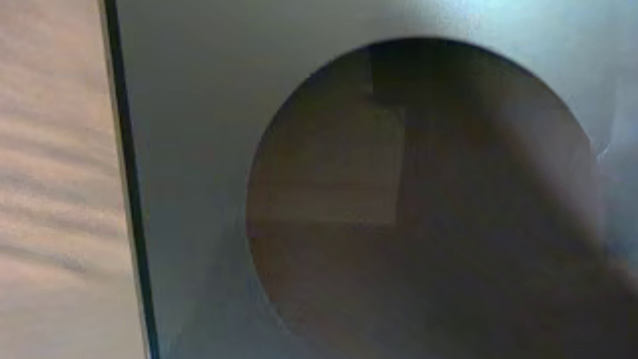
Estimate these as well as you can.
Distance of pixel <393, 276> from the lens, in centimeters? 8.8
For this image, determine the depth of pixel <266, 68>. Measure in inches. 3.4
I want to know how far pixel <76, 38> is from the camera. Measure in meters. 0.325
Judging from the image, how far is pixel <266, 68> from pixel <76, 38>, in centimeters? 26.4
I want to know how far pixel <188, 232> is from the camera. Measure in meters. 0.092
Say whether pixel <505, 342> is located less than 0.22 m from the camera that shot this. Yes.
